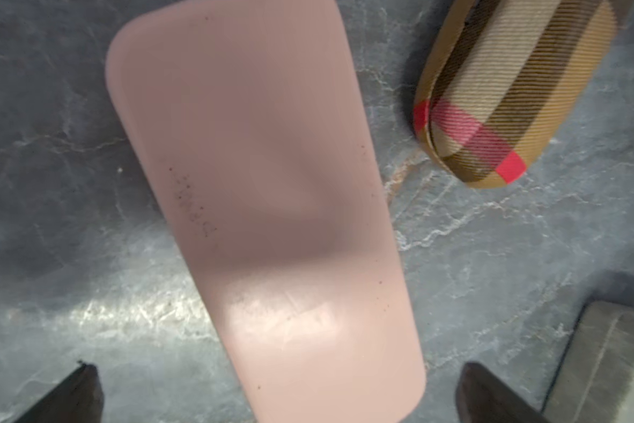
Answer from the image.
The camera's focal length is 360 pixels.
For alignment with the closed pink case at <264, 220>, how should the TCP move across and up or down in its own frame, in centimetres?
left: 0.2 centimetres / up: 3.0 centimetres

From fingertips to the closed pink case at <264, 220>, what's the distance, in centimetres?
approx. 4.1 centimetres

